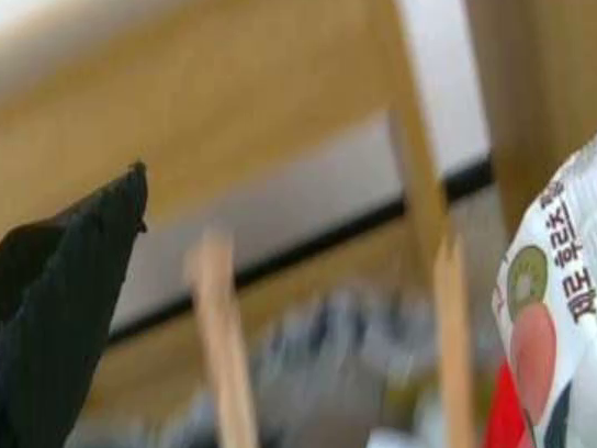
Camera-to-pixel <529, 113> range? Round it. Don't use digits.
Thirty-nine centimetres

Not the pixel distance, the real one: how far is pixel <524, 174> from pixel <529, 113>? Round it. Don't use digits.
Seven centimetres

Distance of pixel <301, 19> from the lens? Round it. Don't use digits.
Thirty centimetres

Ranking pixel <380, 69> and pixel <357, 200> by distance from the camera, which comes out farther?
Pixel <357, 200>

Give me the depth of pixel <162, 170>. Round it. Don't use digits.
Thirty-two centimetres

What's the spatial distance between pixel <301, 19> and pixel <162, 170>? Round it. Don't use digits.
Eleven centimetres

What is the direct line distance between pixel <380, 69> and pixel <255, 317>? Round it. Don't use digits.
Fifty-one centimetres

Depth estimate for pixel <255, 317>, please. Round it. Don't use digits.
Seventy-seven centimetres

